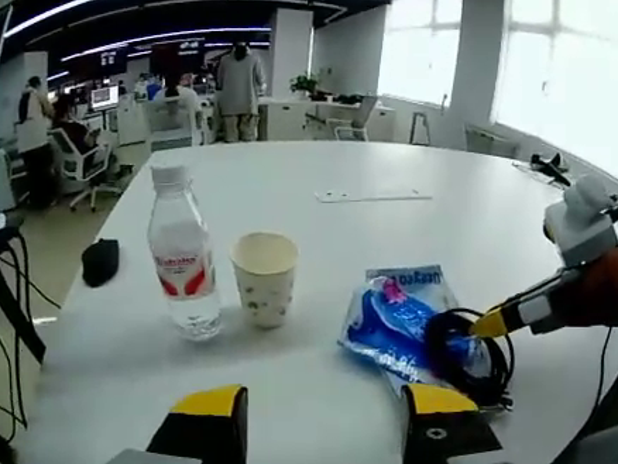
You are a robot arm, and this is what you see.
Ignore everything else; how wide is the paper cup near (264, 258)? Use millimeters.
approx. 53 millimeters
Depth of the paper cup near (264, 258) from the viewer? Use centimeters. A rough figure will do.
approx. 30 centimeters
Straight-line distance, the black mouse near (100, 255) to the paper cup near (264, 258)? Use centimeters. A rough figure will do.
approx. 26 centimeters
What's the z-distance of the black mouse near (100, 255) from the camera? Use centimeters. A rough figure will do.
approx. 33 centimeters
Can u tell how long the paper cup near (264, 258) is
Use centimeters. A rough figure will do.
approx. 10 centimeters
